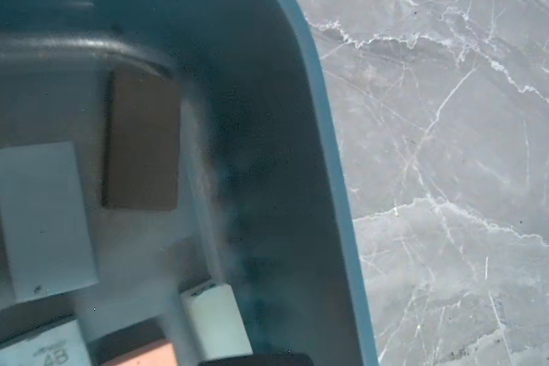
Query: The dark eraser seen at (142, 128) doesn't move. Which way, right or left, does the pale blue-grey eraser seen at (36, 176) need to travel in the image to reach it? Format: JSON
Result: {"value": "right"}
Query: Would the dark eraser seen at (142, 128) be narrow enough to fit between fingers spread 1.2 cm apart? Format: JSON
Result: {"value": false}
